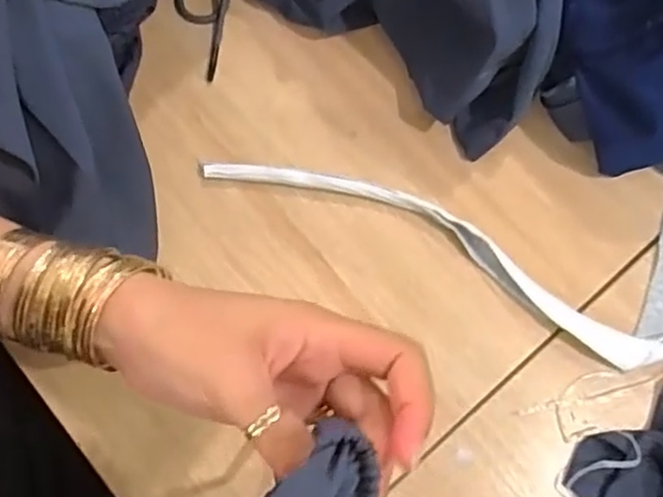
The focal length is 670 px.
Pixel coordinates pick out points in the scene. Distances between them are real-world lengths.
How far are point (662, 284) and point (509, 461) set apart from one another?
5.81 inches

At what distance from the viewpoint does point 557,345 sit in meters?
0.41

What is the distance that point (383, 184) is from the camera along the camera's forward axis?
43.2 cm

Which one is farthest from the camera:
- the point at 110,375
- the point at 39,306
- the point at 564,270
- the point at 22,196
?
the point at 564,270

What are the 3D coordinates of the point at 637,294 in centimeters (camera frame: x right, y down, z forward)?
(18.6, 2.9, 42.6)

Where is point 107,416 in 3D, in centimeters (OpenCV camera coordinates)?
(-13.0, 9.8, 37.7)

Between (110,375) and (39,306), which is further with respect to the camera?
(110,375)

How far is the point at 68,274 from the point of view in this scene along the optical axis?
0.28m

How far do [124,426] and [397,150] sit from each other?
0.24 m

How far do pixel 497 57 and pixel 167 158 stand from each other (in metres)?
0.21

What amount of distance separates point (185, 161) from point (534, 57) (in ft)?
0.73

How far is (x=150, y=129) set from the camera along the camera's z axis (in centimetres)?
43.3

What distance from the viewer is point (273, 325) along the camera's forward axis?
0.26m

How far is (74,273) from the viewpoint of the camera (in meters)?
0.28

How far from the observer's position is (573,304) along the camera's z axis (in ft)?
1.38

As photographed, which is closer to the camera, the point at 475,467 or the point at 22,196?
the point at 22,196

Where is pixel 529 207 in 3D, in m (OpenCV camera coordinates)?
(0.126, -0.026, 0.442)

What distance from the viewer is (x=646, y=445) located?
38.8 centimetres

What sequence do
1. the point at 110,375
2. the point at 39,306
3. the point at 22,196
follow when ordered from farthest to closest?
1. the point at 110,375
2. the point at 22,196
3. the point at 39,306

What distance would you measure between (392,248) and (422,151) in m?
0.07

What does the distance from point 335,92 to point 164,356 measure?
0.860ft

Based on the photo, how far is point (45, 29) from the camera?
1.134 feet
